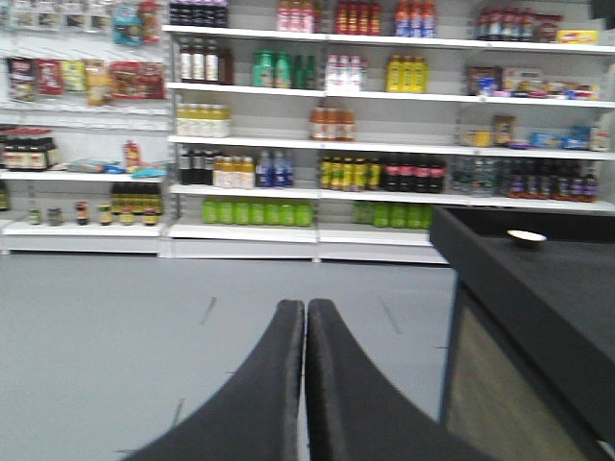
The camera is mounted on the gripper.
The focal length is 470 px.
[request] What's the camera depth reading for pixel 413,19?
Options: 7.34 meters | 4.45 meters | 2.69 meters | 1.63 meters
[reply] 2.69 meters
[request] Looking at this photo, what's the depth of pixel 108,81?
Options: 1.67 meters | 2.93 meters
[reply] 2.93 meters
[request] Compute the depth of pixel 138,42 in camera coordinates.
Options: 2.89 meters | 4.72 meters
[reply] 2.89 meters
[request] Let me know whether pixel 218,54 is farther from the camera than 6.2 meters.
Options: Yes | No
[reply] No
[request] Determine whether pixel 305,28 is positioned at a distance of less than 1 meter from the camera.
Options: Yes | No
[reply] No
[request] Determine the distance from pixel 413,19 to pixel 218,54.
Options: 1.12 meters | 1.85 meters
[reply] 1.12 meters
